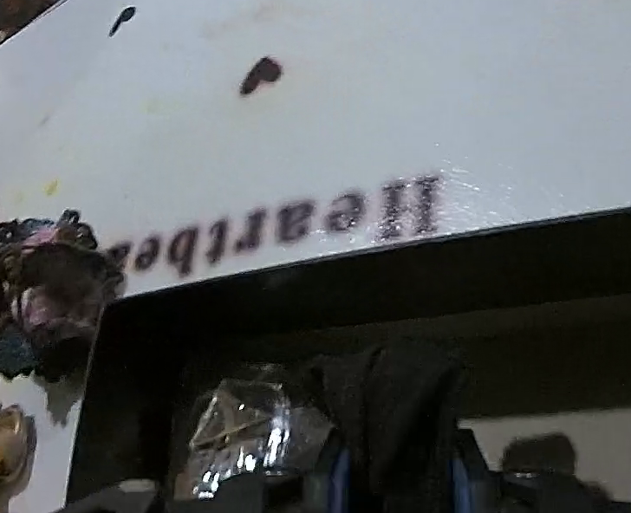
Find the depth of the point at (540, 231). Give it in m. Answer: 0.143 m
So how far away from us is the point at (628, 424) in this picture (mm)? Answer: 169 mm
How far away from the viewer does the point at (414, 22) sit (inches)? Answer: 11.9 in
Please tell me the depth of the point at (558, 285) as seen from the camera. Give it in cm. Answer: 16.6 cm
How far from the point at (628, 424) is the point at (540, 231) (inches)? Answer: 2.9 in
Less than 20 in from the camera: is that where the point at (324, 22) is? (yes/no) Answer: yes
